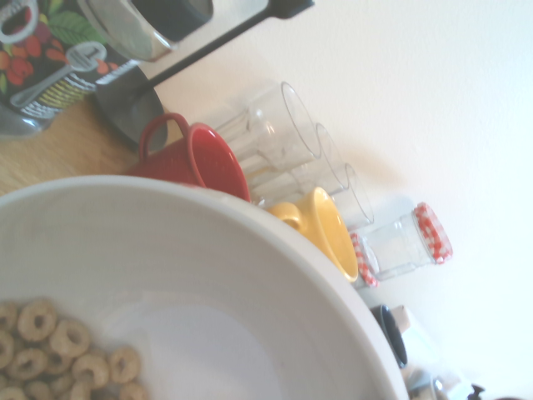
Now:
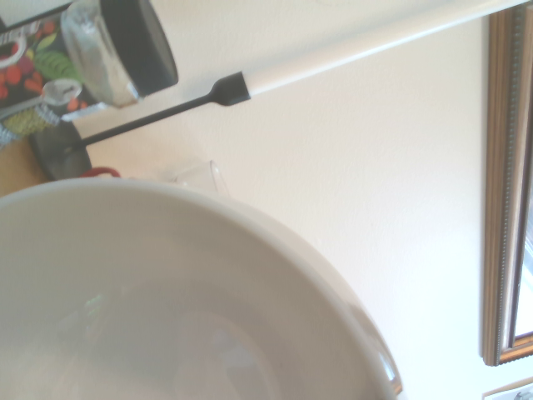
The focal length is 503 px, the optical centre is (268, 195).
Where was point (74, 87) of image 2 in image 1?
[98, 49]
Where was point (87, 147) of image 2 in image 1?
[155, 88]
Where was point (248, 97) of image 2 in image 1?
[310, 4]
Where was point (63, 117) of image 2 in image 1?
[98, 82]
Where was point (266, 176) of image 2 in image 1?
[348, 87]
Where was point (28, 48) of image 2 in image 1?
[41, 13]
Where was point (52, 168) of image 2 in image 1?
[117, 121]
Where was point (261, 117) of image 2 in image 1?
[335, 21]
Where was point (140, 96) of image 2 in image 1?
[172, 43]
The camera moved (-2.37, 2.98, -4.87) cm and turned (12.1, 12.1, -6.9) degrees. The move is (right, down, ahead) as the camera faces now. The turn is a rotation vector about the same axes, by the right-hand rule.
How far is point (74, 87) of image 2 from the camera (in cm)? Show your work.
Match in image 1: (98, 49)
Lens distortion: small
With the camera's turn undone = (98, 49) rotated by (-12.1, -12.1, 6.9) degrees = (-6, 124)
Parallax in x = -6 − 74 = -80 px
Pixels from centre = -6 − 268 = -274 px
Depth = (focal length × move right − pixels from centre × move ahead) / parallax = (503 × (-2.37) − (-274) × (-4.87)) / (-80) = (-1192.11 − 1334.38) / (-80) = -2526.49 / (-80) = 31.6 cm
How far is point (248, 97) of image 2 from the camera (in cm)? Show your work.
Match in image 1: (310, 4)
Lens distortion: small
With the camera's turn undone = (310, 4) rotated by (-12.1, -12.1, 6.9) degrees = (219, 118)
Parallax in x = 219 − 248 = -29 px
Pixels from centre = 219 − 268 = -49 px
Depth = (focal length × move right − pixels from centre × move ahead) / parallax = (503 × (-2.37) − (-49) × (-4.87)) / (-29) = (-1192.11 − 238.63) / (-29) = -1430.74 / (-29) = 49.3 cm
